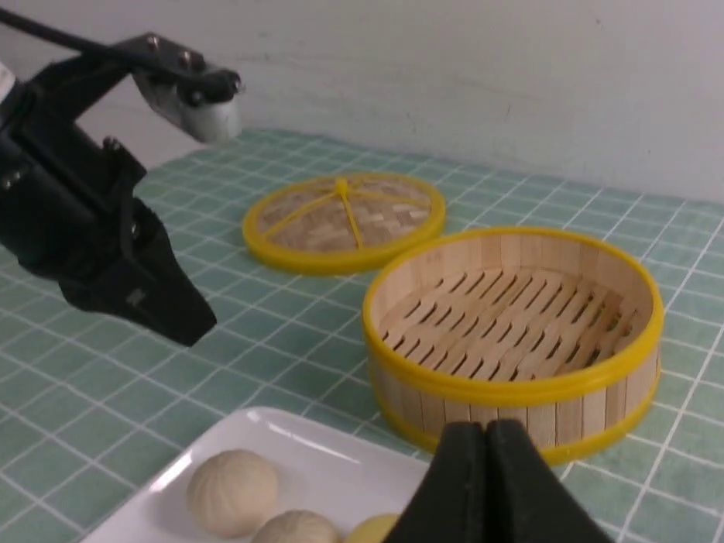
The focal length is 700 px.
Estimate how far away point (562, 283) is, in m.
0.616
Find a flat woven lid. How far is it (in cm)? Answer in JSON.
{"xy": [342, 218], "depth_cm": 76.1}
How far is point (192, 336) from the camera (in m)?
0.376
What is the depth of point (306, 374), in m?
0.578
